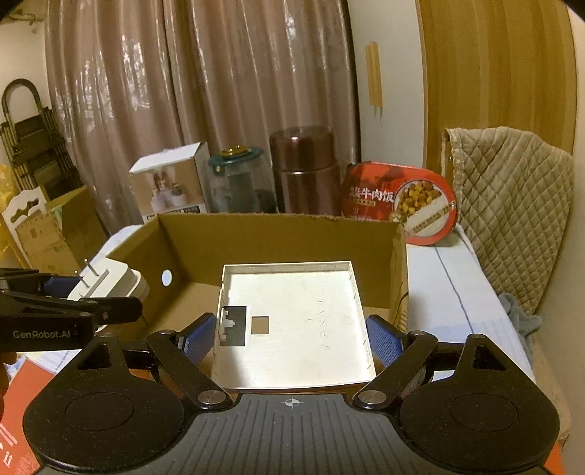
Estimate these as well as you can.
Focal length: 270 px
The photo places pixel (x=345, y=55) at a depth of 100.5 cm.
The photo places pixel (x=172, y=234) at a depth of 38.4 cm.
The photo places pixel (x=242, y=105) at a depth of 122.1 cm.
The photo places pixel (x=105, y=418) at a depth of 4.1 cm.
The photo places pixel (x=425, y=145) at a depth of 48.0 cm.
